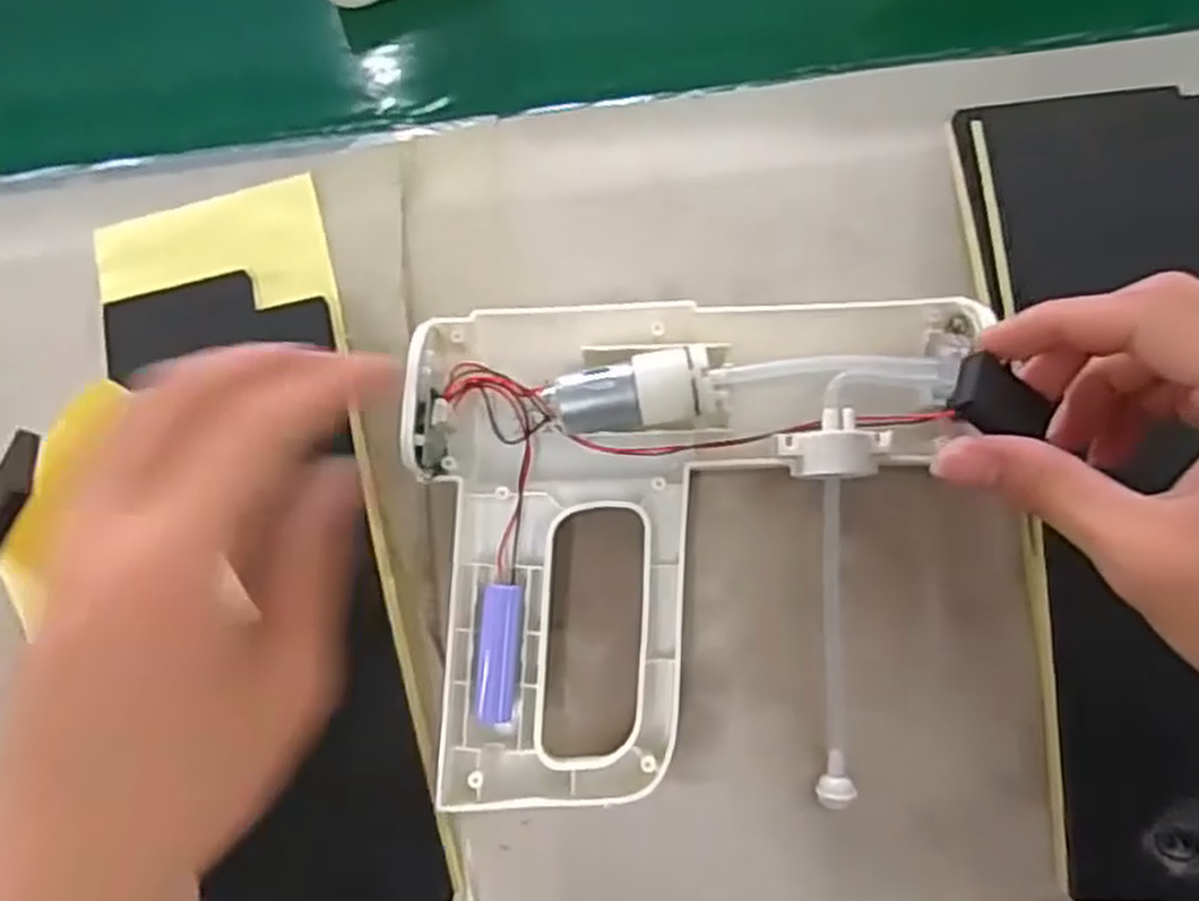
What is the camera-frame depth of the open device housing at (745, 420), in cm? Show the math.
Edge pixels: (399, 428), (950, 428)
Real size across the line of sight ≈ 20.6 cm
Size in the image = 950 - 399 = 551 px
Focal length ≈ 900 px
Distance = focal length × real size / size in the image = 900 × 20.6 / 551 = 33.6 cm
